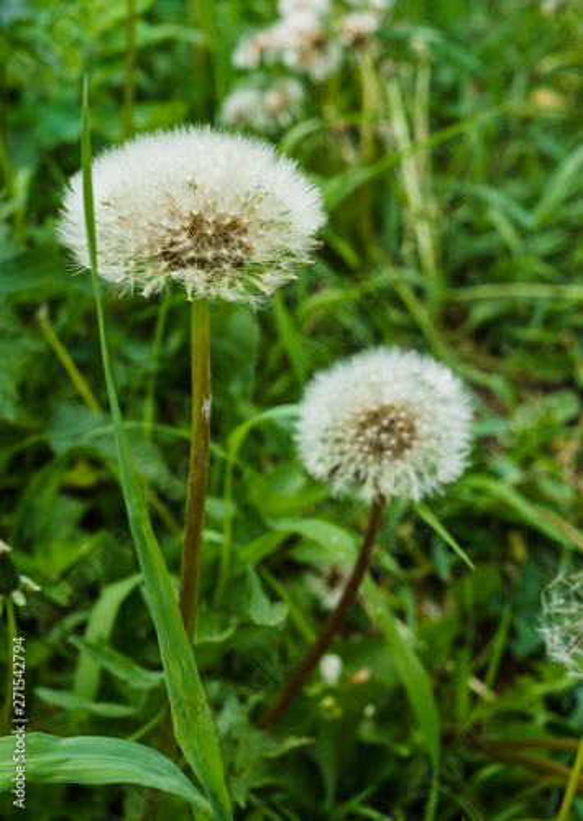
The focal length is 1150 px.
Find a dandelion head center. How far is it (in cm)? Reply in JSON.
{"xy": [207, 243], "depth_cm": 24.1}
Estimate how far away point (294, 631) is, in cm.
34.9
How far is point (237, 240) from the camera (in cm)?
24.2
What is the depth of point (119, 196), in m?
0.248
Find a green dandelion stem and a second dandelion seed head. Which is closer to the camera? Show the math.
Green dandelion stem: pixel (196, 463), depth: about 25.0 cm
Second dandelion seed head: pixel (385, 426), depth: about 29.7 cm
Depths: 25.0 < 29.7
Answer: green dandelion stem
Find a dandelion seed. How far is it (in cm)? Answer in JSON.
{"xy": [194, 215], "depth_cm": 24.2}
